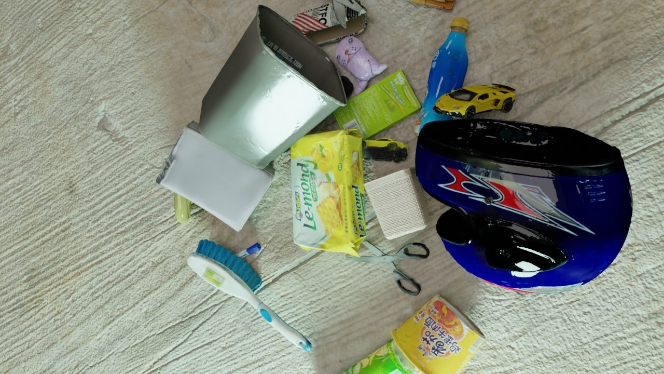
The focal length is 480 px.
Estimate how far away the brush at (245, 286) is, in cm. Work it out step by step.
Edge pixels: (187, 257), (311, 348)
Physical size across the view ≈ 31.2 cm
Size in pixels = √((311 − 187)² + (348 − 257)²) = 154 px
Depth = focal length × physical size ÷ size in pixels = 480 × 31.2 ÷ 154 = 97.2 cm
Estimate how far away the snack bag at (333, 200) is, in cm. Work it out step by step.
Edge pixels: (326, 131), (331, 252)
Physical size across the view ≈ 22.9 cm
Size in pixels = √((331 − 326)² + (252 − 131)²) = 121 px
Depth = focal length × physical size ÷ size in pixels = 480 × 22.9 ÷ 121 = 90.8 cm
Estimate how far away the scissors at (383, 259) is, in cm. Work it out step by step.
Edge pixels: (351, 256), (416, 295)
Physical size across the view ≈ 14.4 cm
Size in pixels = √((416 − 351)² + (295 − 256)²) = 76 px
Depth = focal length × physical size ÷ size in pixels = 480 × 14.4 ÷ 76 = 90.9 cm
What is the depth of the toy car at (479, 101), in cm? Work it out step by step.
Edge pixels: (433, 108), (515, 95)
Physical size across the view ≈ 14.0 cm
Size in pixels = √((515 − 433)² + (108 − 95)²) = 83 px
Depth = focal length × physical size ÷ size in pixels = 480 × 14.0 ÷ 83 = 81.0 cm
